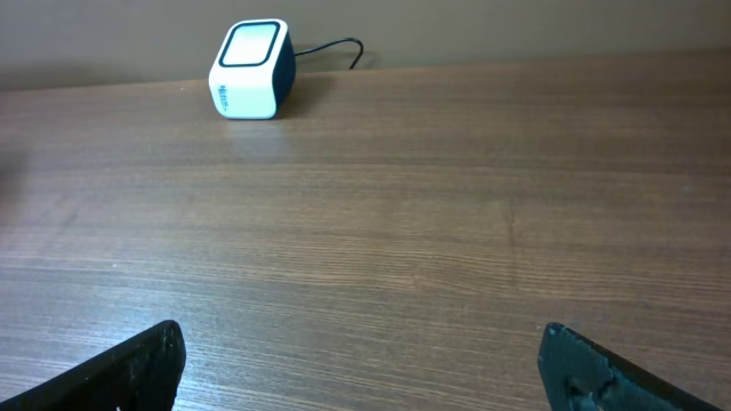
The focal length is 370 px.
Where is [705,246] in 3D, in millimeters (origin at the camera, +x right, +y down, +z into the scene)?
(259, 31, 277)

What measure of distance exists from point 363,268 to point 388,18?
1.273ft

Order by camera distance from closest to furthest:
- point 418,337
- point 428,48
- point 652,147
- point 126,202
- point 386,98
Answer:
point 418,337 → point 652,147 → point 126,202 → point 386,98 → point 428,48

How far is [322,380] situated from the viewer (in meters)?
0.240

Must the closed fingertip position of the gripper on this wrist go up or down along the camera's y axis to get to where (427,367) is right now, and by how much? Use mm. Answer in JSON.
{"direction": "down", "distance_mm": 70}

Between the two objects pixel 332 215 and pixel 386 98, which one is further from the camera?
pixel 386 98

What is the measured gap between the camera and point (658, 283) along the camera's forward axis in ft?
0.851

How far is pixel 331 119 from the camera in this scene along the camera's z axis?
47.2 centimetres

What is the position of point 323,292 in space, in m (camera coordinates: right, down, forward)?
(-0.030, 0.069, 0.288)

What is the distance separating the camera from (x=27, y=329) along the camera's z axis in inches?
11.63

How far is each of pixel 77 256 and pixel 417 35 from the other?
0.493 m

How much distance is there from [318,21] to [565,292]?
1.574 ft

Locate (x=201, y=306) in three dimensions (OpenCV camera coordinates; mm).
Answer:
(-127, 81, 292)

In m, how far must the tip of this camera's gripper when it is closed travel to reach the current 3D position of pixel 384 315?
0.180

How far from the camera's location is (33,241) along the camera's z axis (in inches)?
14.63

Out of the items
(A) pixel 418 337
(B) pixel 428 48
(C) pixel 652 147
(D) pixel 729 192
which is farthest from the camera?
(B) pixel 428 48

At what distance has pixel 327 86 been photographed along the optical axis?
1.771ft

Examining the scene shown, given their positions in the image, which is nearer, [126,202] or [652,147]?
[652,147]

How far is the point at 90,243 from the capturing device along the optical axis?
0.360 meters

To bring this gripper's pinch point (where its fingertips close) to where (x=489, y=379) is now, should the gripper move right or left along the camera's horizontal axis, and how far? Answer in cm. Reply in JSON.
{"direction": "right", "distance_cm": 7.9}

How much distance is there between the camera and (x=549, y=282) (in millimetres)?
270

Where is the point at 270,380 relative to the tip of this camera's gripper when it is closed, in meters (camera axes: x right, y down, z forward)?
(-0.060, 0.082, 0.149)

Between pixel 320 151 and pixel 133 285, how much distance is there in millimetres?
227

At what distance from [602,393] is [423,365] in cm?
18.1

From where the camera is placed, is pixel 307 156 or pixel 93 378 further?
pixel 307 156

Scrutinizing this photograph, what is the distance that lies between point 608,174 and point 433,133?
17.7 cm

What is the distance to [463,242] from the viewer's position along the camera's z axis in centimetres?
30.7
